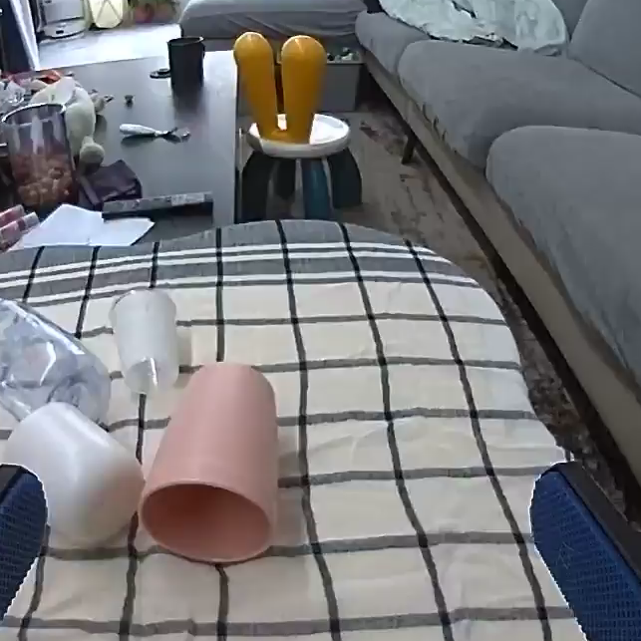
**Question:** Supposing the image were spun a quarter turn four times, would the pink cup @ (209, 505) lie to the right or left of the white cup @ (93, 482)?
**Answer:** Right

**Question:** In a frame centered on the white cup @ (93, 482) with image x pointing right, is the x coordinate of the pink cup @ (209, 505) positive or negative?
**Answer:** Positive

